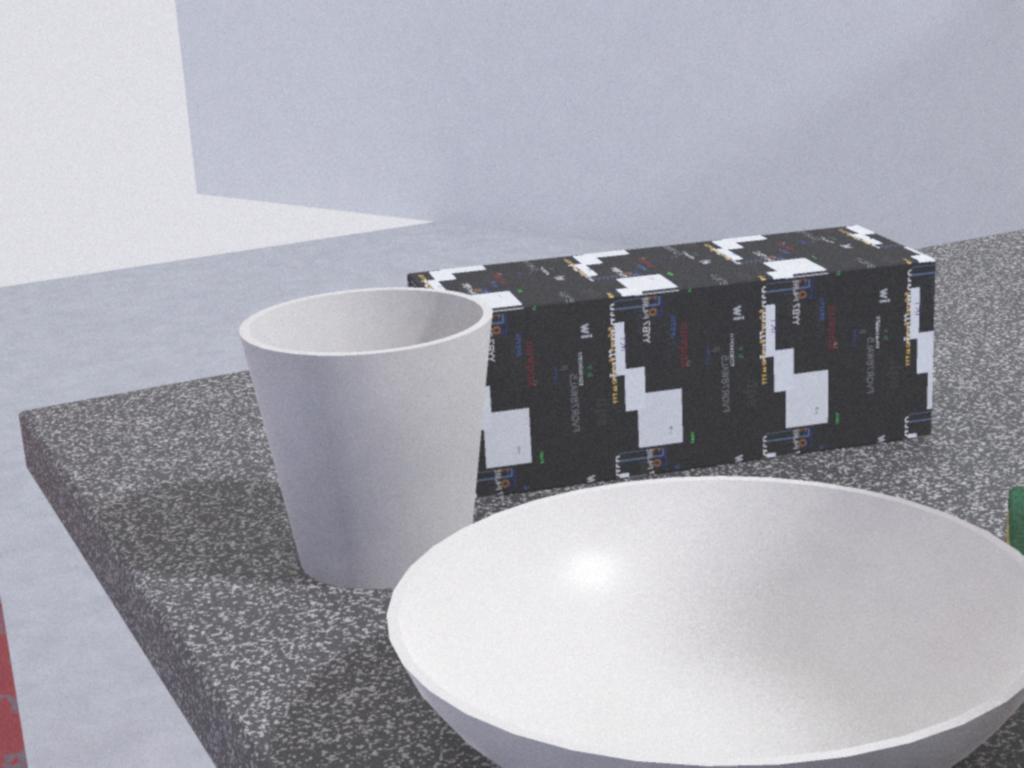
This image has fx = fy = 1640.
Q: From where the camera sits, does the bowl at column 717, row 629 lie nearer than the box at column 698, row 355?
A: yep
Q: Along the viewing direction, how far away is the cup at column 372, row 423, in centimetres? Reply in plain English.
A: Seen from the camera, the cup at column 372, row 423 lies at a depth of 52.1 centimetres.
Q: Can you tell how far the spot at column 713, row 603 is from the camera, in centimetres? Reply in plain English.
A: In this image, the depth of the spot at column 713, row 603 is roughly 49.4 centimetres.
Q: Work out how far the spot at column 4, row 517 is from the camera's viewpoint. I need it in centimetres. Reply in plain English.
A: From where the picture was taken, the spot at column 4, row 517 is about 297.0 centimetres away.
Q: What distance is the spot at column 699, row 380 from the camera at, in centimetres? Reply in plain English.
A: The spot at column 699, row 380 lies at roughly 62.9 centimetres from the camera.
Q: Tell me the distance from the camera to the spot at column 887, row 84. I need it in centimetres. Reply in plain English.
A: The range from the camera to the spot at column 887, row 84 is 416.3 centimetres.
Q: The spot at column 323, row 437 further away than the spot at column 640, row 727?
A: yep
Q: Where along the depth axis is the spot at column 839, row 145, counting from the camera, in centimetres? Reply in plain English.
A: Relative to the camera, the spot at column 839, row 145 sits at a depth of 429.4 centimetres.
